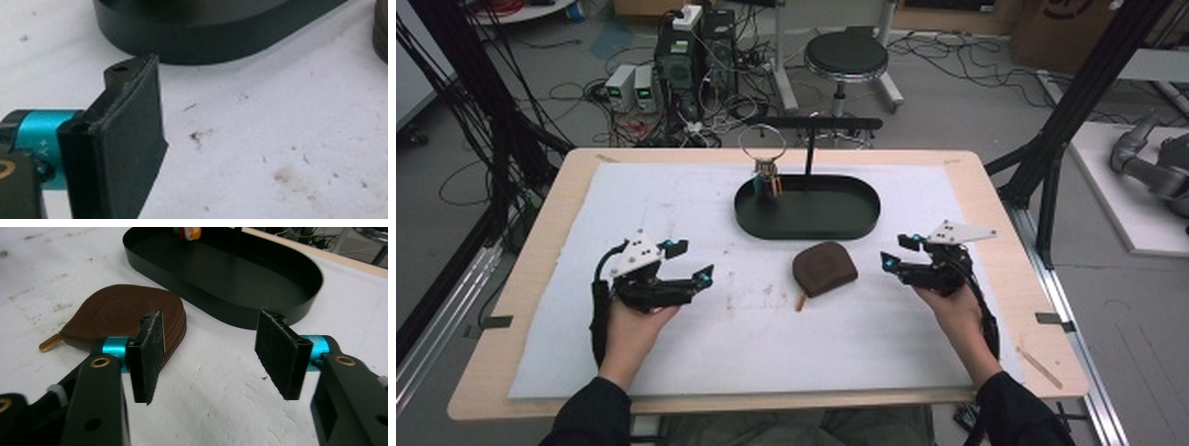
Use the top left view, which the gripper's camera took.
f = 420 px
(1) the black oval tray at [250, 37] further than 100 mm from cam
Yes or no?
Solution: Yes.
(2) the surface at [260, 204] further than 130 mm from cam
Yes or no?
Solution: Yes.
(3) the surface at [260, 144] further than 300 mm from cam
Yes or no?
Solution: No.
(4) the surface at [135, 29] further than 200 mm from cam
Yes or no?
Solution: Yes.
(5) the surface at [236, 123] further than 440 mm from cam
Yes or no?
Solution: No.
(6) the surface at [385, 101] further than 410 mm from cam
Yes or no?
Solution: No.
